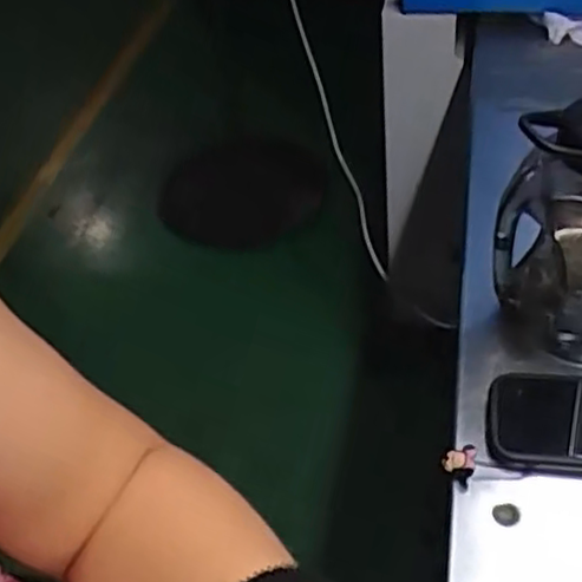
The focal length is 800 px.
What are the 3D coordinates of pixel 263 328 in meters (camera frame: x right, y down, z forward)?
(-0.070, 0.097, 2.083)

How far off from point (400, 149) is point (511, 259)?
2.296 ft

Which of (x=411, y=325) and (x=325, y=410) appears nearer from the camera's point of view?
(x=411, y=325)

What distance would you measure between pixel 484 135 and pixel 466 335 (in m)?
0.422

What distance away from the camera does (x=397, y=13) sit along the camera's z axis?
43.79 inches

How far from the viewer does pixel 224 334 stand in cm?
214.7

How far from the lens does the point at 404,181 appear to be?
134.4 cm

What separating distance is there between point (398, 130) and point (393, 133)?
0.017 m

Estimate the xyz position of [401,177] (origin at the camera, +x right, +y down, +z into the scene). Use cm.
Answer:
(18.7, -19.1, 134.2)

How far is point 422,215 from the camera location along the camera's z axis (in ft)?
4.427

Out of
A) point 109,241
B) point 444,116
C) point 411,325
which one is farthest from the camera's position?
point 109,241

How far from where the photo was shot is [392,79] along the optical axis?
1.228m

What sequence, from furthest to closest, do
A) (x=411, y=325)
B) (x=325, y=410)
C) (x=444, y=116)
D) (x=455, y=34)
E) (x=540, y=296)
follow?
(x=325, y=410), (x=411, y=325), (x=444, y=116), (x=455, y=34), (x=540, y=296)

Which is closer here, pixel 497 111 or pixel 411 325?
pixel 497 111

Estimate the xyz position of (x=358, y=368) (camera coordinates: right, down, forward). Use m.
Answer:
(0.158, 0.182, 1.889)

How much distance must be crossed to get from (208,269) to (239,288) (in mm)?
98

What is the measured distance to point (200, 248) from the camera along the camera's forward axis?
210.5cm

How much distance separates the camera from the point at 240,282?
2082 millimetres

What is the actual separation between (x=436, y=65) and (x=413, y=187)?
23.8 centimetres

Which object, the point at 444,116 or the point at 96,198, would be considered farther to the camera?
the point at 96,198

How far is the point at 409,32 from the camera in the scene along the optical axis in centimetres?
112.6

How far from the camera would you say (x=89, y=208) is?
224.1 centimetres

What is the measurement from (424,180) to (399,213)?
0.312 feet
